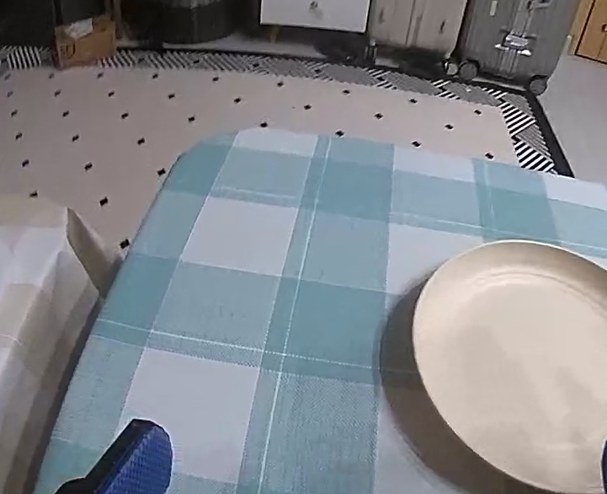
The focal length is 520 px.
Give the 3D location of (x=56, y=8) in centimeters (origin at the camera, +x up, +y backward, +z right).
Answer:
(108.4, -198.4, -116.3)

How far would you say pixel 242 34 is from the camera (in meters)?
2.240

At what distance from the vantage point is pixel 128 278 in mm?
448

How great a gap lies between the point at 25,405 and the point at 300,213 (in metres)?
0.396

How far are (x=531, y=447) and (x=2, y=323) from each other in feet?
1.858

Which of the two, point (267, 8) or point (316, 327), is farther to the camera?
point (267, 8)

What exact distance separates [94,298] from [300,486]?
498 mm

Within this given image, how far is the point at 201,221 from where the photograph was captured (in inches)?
19.85

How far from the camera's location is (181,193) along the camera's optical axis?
53.3 cm

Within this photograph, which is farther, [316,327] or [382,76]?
[382,76]

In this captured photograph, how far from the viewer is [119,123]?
1.732 m

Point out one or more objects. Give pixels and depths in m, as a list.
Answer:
- checked table (263, 270): 0.464 m

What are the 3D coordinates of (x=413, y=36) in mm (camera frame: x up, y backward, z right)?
(868, -1958, 428)

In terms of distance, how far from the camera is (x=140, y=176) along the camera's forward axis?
152.2cm

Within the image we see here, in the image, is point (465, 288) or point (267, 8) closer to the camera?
point (465, 288)

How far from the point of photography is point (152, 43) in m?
2.196

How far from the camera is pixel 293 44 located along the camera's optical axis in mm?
2210

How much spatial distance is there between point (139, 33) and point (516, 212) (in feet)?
7.315
